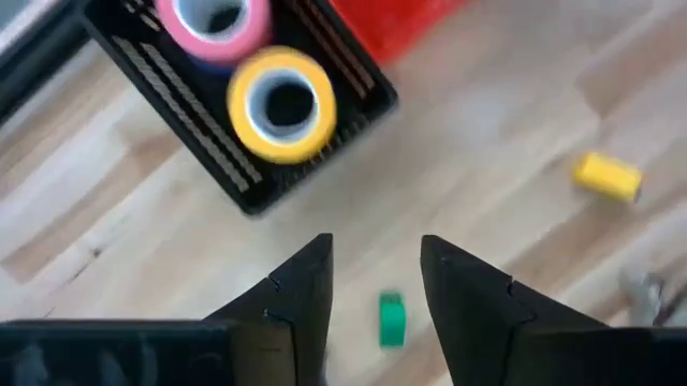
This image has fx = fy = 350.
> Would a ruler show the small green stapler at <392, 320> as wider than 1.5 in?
no
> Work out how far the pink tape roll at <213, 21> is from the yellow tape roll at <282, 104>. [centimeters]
They're about 7 cm apart.
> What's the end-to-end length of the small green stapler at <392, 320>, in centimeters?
Maybe 4 cm.
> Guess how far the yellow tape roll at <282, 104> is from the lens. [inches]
9 in, roughly.
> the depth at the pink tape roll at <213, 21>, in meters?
The camera is 0.23 m from the pink tape roll at <213, 21>.
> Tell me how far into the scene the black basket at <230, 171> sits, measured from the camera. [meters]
0.21 m.
